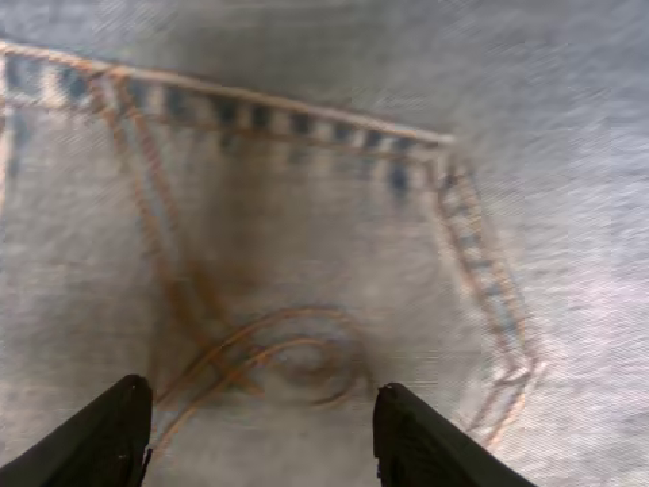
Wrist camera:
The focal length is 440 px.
What's the approach-axis offset to the stitched back pocket at (237, 257) from the fingertips (meters)?
0.019 metres.
How far up or down in the gripper frame must the TCP shift to be aligned with the stitched back pocket at (237, 257)?
a. up 0.025 metres
b. down 0.025 metres
a.
left/right distance from the fingertips to the stitched back pocket at (237, 257)
(Unit: meters)
Left 0.006 metres.
